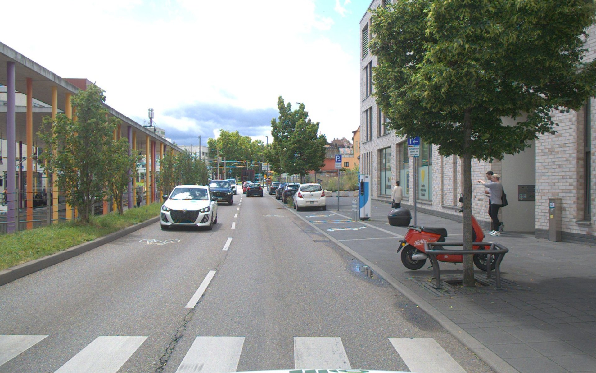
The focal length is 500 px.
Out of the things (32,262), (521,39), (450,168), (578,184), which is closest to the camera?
(521,39)

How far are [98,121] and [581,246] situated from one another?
13.3 metres

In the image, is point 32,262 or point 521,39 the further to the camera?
point 32,262

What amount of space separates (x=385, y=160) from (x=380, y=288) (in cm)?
2824

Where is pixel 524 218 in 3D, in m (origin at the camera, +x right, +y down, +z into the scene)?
(6.85, 1.02, 15.48)

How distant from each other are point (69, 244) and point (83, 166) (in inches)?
176

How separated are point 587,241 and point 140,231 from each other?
12657 mm

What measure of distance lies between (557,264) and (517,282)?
2.04 meters

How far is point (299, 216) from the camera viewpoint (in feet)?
80.2

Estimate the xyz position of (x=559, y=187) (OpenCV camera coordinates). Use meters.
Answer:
(6.53, 0.09, 12.74)

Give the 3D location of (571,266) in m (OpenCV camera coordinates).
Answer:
(4.78, 1.41, 8.92)

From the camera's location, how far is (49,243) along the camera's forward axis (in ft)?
35.3

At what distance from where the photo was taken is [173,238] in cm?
1455

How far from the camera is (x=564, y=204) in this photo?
12.6 m

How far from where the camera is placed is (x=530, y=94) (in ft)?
23.7

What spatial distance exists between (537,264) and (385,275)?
290 centimetres

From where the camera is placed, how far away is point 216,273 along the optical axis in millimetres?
8896

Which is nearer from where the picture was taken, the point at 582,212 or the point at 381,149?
the point at 582,212

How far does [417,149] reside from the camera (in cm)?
1476

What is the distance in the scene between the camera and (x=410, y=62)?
8.06m

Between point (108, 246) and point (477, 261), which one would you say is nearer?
point (477, 261)

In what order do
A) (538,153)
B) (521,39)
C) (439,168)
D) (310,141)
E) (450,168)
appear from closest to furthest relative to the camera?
(521,39), (538,153), (450,168), (439,168), (310,141)

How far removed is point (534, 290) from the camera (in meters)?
7.12
